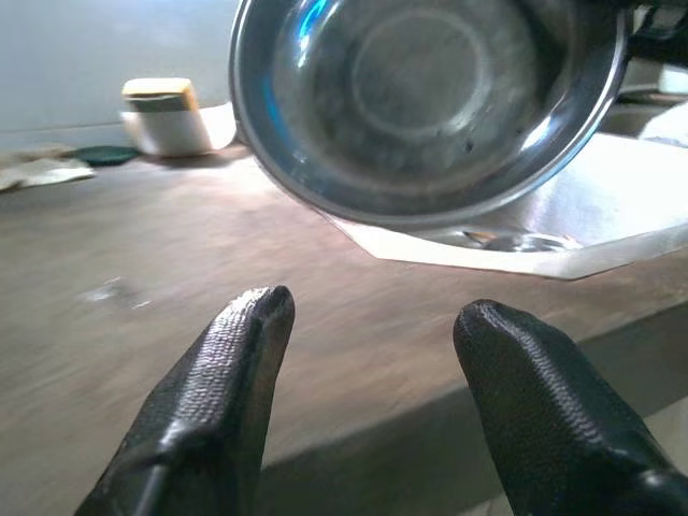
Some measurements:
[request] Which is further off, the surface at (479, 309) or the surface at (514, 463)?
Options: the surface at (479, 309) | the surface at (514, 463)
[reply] the surface at (479, 309)
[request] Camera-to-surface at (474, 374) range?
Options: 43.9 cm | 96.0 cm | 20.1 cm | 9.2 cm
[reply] 9.2 cm
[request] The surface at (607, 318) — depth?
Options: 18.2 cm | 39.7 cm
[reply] 18.2 cm
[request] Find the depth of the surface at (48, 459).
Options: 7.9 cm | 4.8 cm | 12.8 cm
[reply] 12.8 cm
